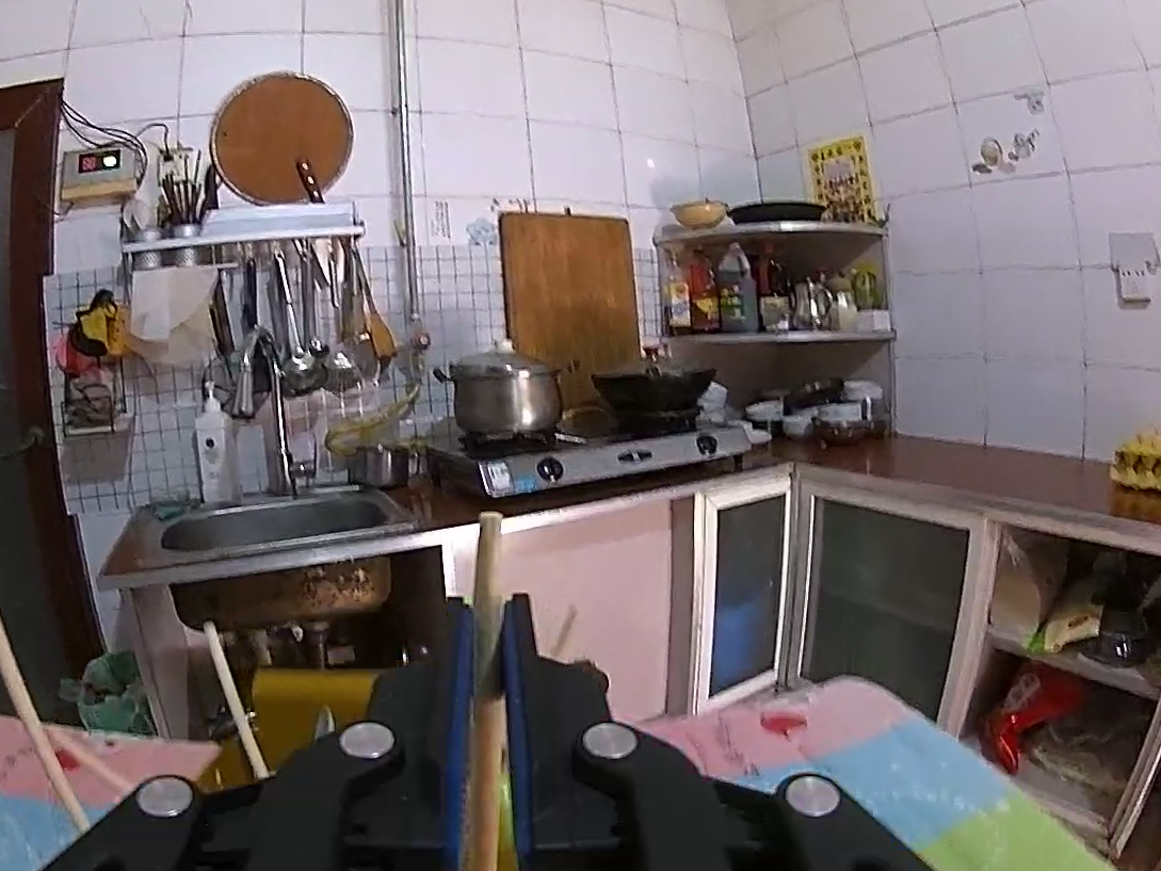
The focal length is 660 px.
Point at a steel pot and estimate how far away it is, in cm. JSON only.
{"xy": [508, 393], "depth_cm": 139.5}
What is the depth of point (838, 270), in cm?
182.4
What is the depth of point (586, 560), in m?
1.363
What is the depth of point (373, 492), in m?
1.476
